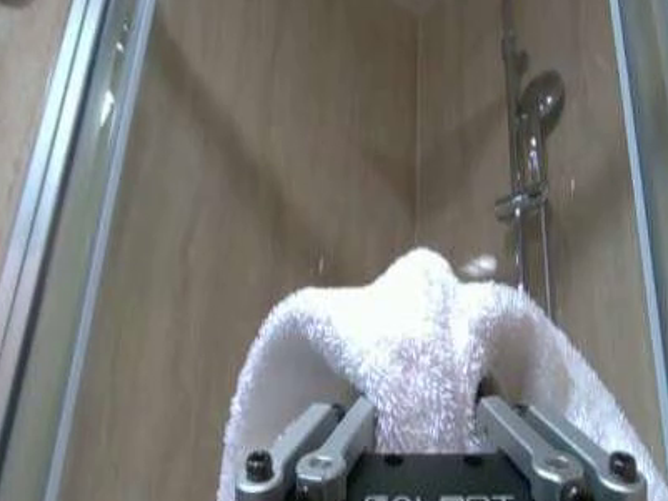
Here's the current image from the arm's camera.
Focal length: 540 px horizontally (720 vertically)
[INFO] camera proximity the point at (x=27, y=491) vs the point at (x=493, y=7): the point at (x=27, y=491)
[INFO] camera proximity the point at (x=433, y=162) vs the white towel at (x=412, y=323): the white towel at (x=412, y=323)
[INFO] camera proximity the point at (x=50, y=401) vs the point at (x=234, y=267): the point at (x=50, y=401)
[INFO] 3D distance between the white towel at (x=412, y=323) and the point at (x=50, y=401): 45.0 cm
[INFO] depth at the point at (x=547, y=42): 113.0 cm
